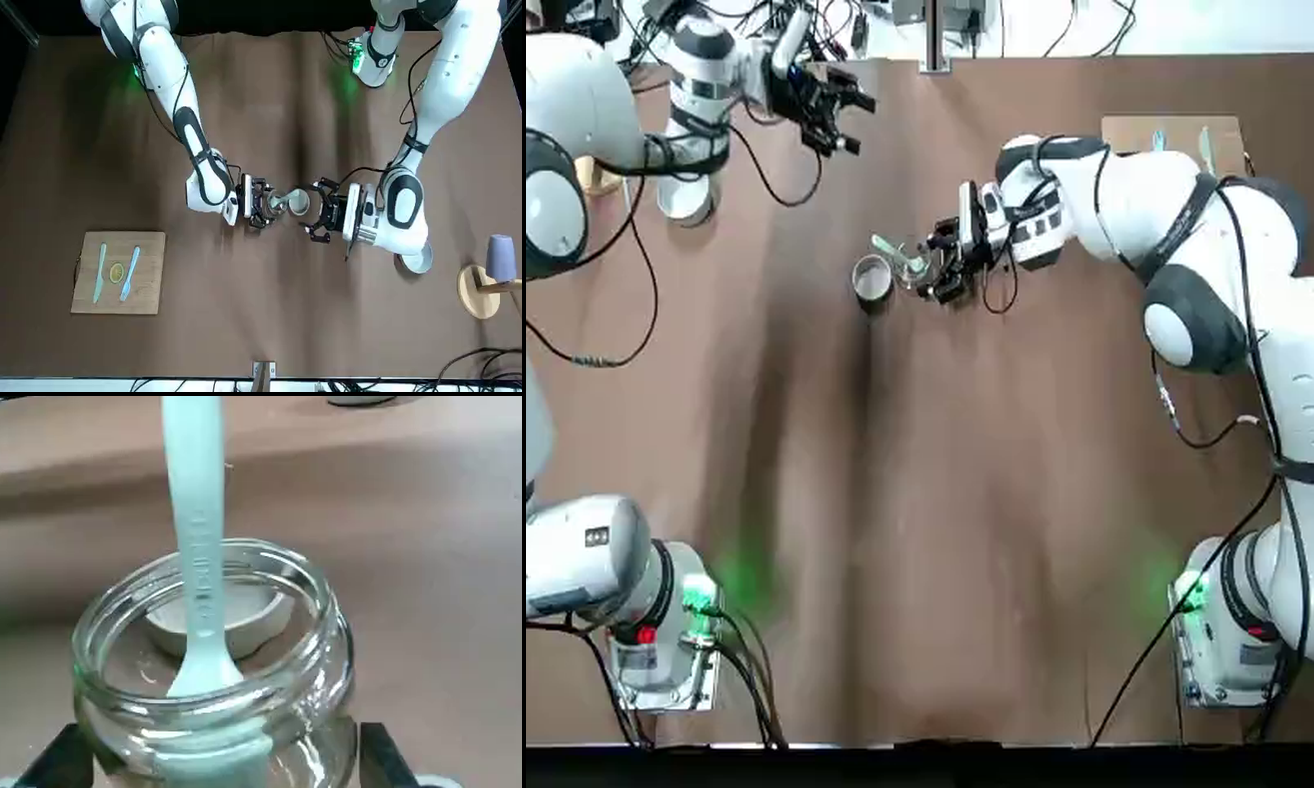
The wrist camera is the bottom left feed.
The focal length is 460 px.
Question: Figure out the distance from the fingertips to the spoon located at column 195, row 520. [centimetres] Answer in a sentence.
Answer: It measures 7.3 centimetres.

